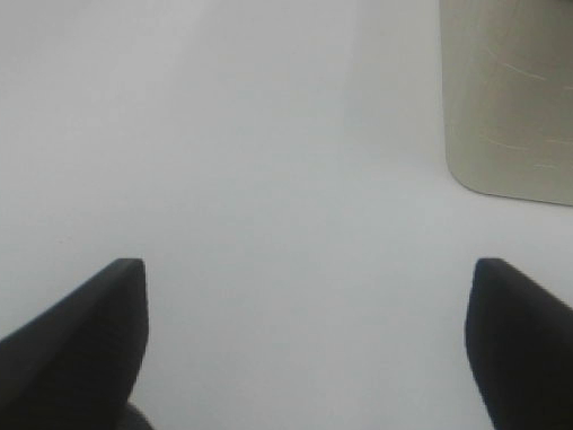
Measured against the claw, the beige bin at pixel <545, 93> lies right.
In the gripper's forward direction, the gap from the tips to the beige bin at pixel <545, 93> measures 9 in.
